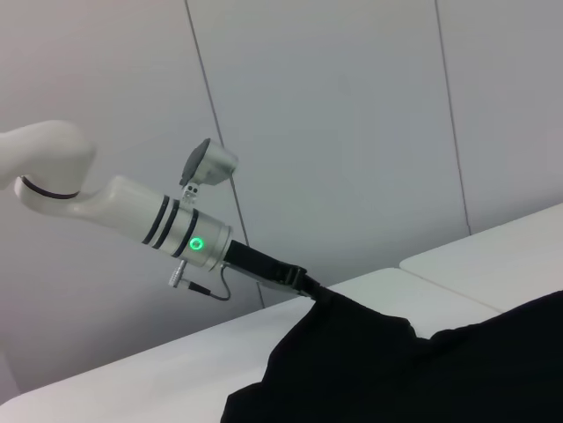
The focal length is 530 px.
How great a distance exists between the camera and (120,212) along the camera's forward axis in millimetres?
533

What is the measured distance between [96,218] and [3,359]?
0.412 m

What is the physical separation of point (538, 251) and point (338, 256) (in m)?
0.308

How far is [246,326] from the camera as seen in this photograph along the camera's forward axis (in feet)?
2.473

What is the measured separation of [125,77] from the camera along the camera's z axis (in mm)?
771

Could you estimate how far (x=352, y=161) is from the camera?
886 millimetres

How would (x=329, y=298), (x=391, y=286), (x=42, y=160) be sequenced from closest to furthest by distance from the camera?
(x=42, y=160)
(x=329, y=298)
(x=391, y=286)

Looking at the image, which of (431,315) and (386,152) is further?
(386,152)

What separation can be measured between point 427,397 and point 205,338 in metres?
0.350

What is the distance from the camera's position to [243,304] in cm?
88.1

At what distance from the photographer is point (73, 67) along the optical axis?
0.751 metres

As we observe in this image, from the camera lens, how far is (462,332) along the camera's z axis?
1.947 ft

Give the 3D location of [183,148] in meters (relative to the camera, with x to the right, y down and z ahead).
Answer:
(-0.158, -0.099, 0.813)

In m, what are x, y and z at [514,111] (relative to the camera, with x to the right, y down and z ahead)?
(0.397, -0.178, 0.941)

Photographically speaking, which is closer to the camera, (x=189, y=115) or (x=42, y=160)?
(x=42, y=160)

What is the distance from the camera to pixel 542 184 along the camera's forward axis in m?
0.987

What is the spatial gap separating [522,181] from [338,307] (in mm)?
529

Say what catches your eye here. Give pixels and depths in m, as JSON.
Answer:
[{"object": "shirt", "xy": [413, 371], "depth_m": 0.537}, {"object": "pale panelled wall", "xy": [352, 132], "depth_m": 0.876}]
